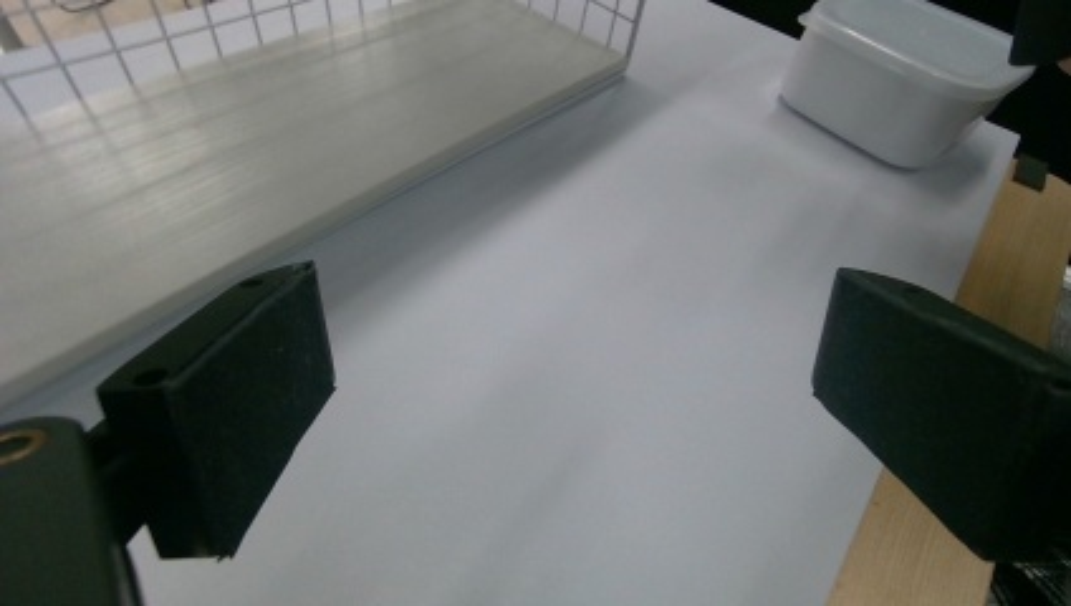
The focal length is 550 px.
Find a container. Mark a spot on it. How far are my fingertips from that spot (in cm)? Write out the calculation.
Where the fingertips would meet: at (584, 313), depth ≈ 11.2 cm
Container: at (903, 74), depth ≈ 32.2 cm
Forward = object depth - fingertip depth = 32.2 - 11.2 = 21.0 cm
Right of the fingertips ≈ 20.8 cm
Down from the fingertips ≈ -13.8 cm
Distance = sqrt(forward^2 + right^2 + down^2) = sqrt(21.0^2 + 20.8^2 + (-13.8)^2) = 32.6 cm
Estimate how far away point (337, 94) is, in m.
0.31
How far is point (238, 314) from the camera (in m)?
0.08
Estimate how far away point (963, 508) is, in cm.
6.9
